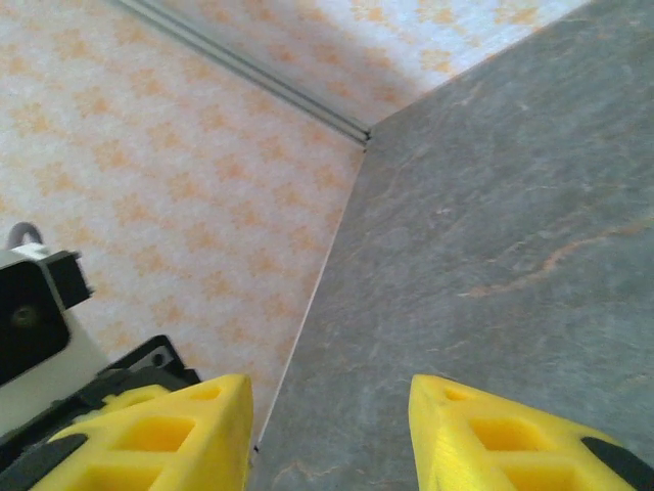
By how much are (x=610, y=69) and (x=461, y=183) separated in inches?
6.87

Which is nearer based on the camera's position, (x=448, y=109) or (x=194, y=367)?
(x=448, y=109)

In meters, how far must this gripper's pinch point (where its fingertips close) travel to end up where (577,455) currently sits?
0.050

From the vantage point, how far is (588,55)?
376 millimetres

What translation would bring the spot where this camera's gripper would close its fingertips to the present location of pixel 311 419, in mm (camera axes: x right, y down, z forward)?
(-28, 214, 465)

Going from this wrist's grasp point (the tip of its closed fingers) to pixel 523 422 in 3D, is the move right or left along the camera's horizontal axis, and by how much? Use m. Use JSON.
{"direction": "right", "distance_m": 0.033}

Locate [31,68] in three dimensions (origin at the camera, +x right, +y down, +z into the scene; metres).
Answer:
(-0.479, -0.278, 0.632)

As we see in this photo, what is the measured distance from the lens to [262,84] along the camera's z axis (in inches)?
30.30

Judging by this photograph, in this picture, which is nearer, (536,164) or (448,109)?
(536,164)

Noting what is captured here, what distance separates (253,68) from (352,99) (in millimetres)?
195

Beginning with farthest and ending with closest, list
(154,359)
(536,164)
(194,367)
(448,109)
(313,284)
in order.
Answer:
(313,284)
(194,367)
(448,109)
(536,164)
(154,359)

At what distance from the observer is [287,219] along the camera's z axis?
804 mm

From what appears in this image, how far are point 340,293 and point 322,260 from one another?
21.0cm

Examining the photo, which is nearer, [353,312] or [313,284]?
[353,312]

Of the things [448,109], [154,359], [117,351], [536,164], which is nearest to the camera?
[154,359]

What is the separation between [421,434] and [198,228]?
2.315 ft

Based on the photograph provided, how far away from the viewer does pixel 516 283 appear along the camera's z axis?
346mm

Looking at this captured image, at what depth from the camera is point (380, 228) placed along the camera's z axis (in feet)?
1.969

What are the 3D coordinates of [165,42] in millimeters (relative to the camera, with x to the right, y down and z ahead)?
(-298, -358, 711)

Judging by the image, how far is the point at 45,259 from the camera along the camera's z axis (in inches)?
6.47

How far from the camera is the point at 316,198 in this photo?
829 millimetres

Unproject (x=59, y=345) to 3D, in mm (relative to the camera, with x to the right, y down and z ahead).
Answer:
(-107, 41, 156)

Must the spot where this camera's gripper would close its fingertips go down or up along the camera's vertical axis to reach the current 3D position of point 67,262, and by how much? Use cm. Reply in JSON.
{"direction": "up", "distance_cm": 2.7}

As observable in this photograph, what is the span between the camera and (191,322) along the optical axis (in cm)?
72.8

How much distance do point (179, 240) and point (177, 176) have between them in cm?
11.6

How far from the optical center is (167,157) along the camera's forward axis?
71.3cm

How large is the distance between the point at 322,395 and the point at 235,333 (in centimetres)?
26.6
